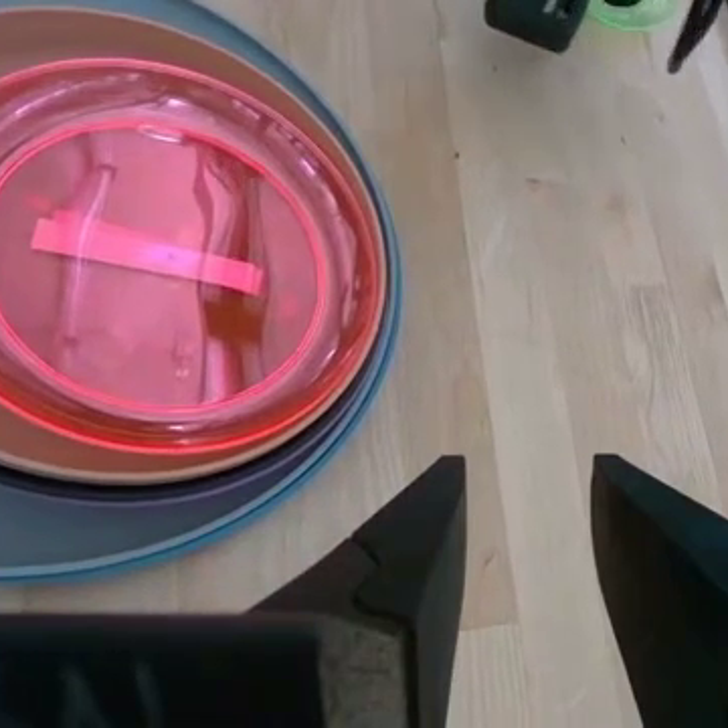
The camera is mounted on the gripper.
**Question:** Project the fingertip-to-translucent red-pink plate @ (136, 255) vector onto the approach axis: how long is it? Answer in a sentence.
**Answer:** The translucent red-pink plate lies ahead of the gripper tips, along the gripper axis, by 14.6 cm.

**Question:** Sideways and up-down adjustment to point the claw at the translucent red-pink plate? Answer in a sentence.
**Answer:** To line the gripper up with the translucent red-pink plate, it should move 13.2 cm left and 1.0 cm up.

